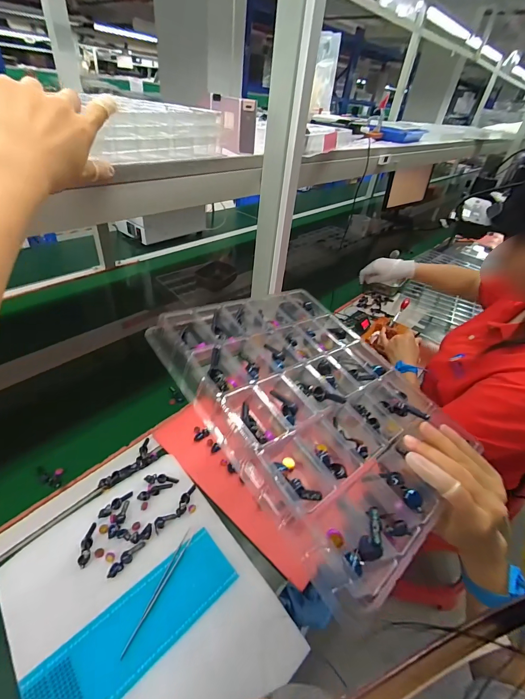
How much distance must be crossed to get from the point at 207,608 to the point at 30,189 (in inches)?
19.65

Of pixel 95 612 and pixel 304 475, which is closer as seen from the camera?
pixel 304 475

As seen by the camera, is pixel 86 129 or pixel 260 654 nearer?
pixel 86 129

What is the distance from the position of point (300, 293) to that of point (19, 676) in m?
0.56

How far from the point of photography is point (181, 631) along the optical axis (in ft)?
1.30

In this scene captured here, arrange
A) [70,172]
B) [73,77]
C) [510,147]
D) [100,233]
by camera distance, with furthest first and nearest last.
1. [510,147]
2. [100,233]
3. [73,77]
4. [70,172]

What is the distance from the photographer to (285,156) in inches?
18.00

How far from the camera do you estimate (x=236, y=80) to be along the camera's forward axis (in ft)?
4.38

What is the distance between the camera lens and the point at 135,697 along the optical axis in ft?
1.15

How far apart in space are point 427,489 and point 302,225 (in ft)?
4.46

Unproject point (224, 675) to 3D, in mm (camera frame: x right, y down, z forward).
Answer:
(-46, 380, 376)

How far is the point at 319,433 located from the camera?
29.5 centimetres

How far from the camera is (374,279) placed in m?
0.96

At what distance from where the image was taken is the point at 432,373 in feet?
2.35

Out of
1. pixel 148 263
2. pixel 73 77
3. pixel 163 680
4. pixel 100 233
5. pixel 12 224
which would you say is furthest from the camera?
pixel 148 263

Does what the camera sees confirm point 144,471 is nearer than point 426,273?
Yes

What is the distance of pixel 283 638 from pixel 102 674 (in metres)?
0.21

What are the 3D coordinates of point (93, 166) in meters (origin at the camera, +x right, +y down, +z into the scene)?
(-0.162, -0.175, 0.292)

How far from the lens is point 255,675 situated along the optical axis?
376 millimetres

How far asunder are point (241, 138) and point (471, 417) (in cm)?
57.5

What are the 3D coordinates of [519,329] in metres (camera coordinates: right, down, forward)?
(0.438, -0.035, 0.549)

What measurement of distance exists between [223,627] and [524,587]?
1.103 ft

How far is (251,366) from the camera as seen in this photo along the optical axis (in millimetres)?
328
